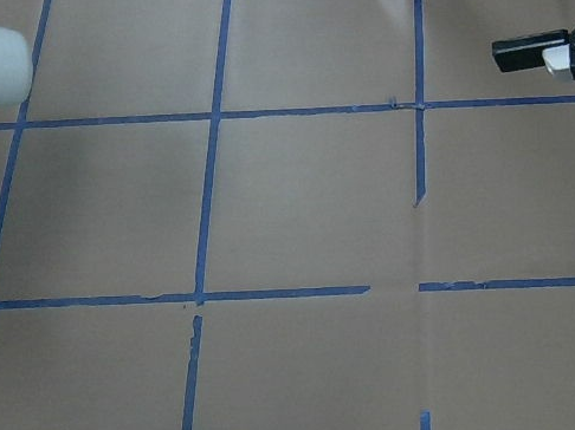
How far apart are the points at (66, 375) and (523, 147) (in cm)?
55.9
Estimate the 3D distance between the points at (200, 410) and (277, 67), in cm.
43.9
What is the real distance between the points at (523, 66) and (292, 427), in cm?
51.6
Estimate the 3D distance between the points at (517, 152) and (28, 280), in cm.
56.5
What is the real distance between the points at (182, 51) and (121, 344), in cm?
39.5
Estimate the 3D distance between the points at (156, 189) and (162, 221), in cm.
4.3
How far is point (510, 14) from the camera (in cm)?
103.5
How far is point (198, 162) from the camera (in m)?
0.965
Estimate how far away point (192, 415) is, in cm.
83.8
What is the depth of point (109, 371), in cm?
86.5
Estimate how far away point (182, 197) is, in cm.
94.6
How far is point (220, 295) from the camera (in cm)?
89.6
